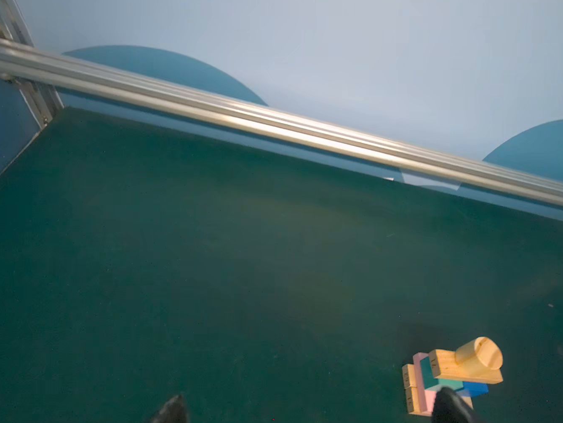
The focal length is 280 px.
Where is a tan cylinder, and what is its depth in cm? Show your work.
Location: (479, 356)
Edges: (456, 362), (499, 349)
Apparent size = √((499 − 456)² + (362 − 349)²) = 45 px
Actual size ≈ 4.3 cm
Distance = focal length × actual size / apparent size = 280 × 4.3 / 45 = 26.8 cm
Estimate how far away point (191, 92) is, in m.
0.42
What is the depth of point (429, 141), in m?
0.51
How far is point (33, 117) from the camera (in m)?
0.43
